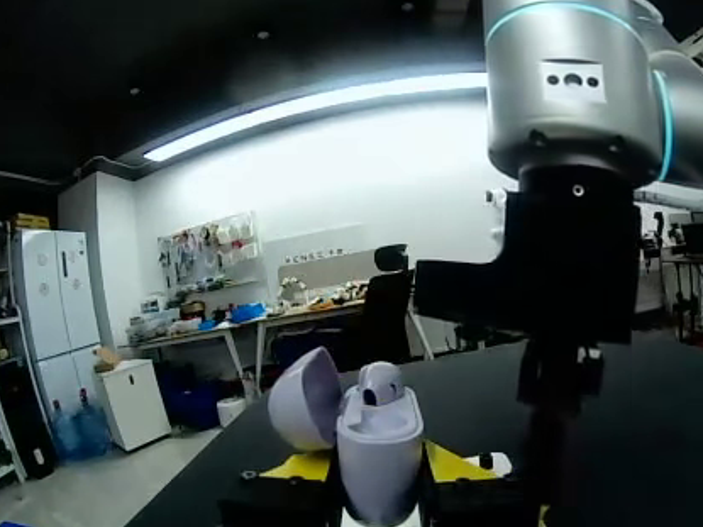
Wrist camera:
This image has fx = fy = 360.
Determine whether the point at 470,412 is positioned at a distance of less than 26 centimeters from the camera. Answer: nope
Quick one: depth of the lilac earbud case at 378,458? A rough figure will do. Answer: 8 centimeters
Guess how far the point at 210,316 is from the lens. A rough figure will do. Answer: 326 centimeters
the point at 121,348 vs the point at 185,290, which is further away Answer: the point at 185,290
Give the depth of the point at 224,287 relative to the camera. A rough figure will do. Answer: 325 centimeters
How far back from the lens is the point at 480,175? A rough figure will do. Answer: 298 centimeters
